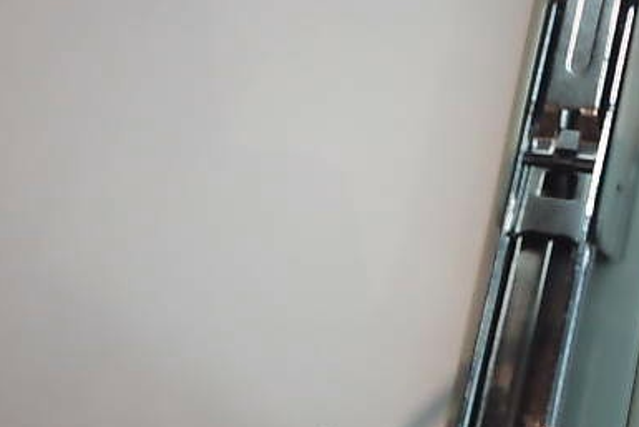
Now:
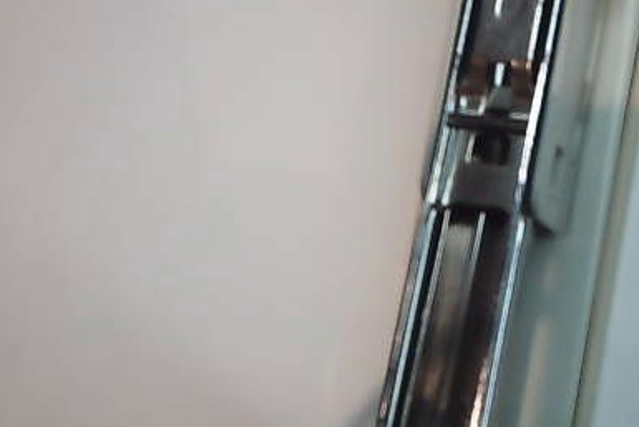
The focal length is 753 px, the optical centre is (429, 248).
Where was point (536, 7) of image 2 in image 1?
[603, 63]
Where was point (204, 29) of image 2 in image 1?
[290, 68]
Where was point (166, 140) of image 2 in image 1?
[253, 167]
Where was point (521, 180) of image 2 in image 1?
[588, 213]
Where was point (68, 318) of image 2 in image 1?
[159, 325]
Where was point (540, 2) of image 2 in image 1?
[606, 59]
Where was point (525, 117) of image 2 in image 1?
[591, 157]
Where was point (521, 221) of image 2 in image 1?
[587, 250]
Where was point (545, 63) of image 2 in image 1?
[610, 112]
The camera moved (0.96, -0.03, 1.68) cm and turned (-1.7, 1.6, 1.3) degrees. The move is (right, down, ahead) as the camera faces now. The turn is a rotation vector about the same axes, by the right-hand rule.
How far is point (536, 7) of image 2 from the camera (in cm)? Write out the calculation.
In image 1: (603, 63)
Lens distortion: small
With the camera's turn undone = (603, 63) rotated by (1.7, -1.6, -1.3) degrees = (578, 37)
Shift in x = 578 − 536 = 42 px
Pixels from centre = 578 − 429 = 149 px
Depth = (focal length × move right − pixels from centre × move ahead) / shift = (753 × 0.96 − 149 × 1.68) / 42 = (722.88 − 250.32) / 42 = 472.56 / 42 = 11.3 cm
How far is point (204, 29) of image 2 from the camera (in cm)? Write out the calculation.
In image 1: (290, 68)
Lens distortion: small
With the camera's turn undone = (290, 68) rotated by (1.7, -1.6, -1.3) degrees = (263, 47)
Shift in x = 263 − 204 = 59 px
Pixels from centre = 263 − 429 = -166 px
Depth = (focal length × move right − pixels from centre × move ahead) / shift = (753 × 0.96 − (-166) × 1.68) / 59 = (722.88 − (-278.88)) / 59 = 1001.76 / 59 = 17.0 cm
